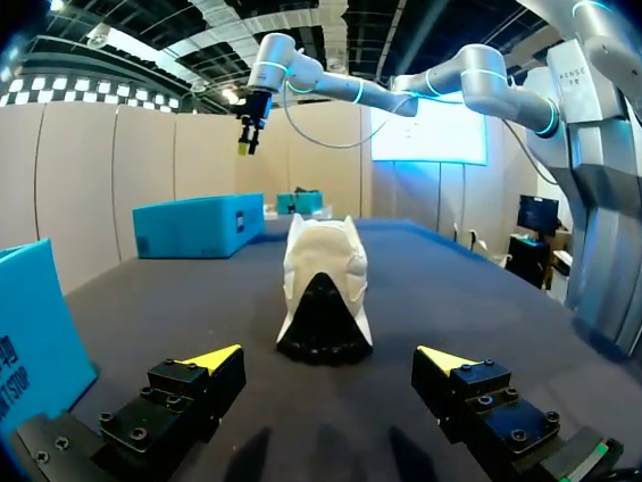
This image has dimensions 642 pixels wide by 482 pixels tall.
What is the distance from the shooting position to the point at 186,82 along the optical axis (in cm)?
424.6

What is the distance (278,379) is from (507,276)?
1.554 feet

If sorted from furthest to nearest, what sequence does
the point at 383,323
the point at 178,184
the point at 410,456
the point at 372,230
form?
the point at 178,184, the point at 372,230, the point at 383,323, the point at 410,456

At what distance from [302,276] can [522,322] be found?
0.971ft

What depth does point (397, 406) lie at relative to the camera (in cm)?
14.2

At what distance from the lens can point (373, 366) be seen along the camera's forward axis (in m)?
0.192

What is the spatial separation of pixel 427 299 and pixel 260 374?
9.91 inches

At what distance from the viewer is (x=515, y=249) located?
194.2 centimetres

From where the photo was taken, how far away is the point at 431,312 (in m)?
0.284

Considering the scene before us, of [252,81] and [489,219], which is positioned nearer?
[252,81]

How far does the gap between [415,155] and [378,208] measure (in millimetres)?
703

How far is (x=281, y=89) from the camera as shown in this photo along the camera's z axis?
59.3 cm

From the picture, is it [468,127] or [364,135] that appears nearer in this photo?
[468,127]

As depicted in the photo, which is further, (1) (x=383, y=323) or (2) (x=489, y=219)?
(2) (x=489, y=219)

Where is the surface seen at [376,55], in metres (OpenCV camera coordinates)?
(1.090, -3.911, 3.810)

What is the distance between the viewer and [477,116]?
1.452 metres

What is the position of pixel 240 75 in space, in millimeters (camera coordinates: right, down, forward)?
(-1975, -4038, 4587)

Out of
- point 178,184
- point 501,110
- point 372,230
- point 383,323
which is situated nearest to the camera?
point 383,323

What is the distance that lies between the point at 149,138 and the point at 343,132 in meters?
2.013

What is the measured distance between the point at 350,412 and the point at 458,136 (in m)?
2.083

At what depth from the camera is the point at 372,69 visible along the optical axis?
427.7cm

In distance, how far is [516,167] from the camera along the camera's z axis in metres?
1.938

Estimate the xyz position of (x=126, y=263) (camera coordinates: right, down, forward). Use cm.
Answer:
(-53.6, 4.8, 50.0)
